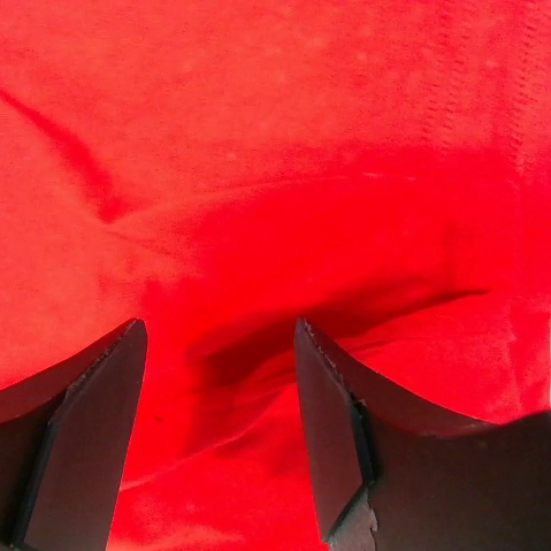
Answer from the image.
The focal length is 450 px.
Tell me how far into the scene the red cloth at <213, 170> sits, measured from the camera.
6.5 in

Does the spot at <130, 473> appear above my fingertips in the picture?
no

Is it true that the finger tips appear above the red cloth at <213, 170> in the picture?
no

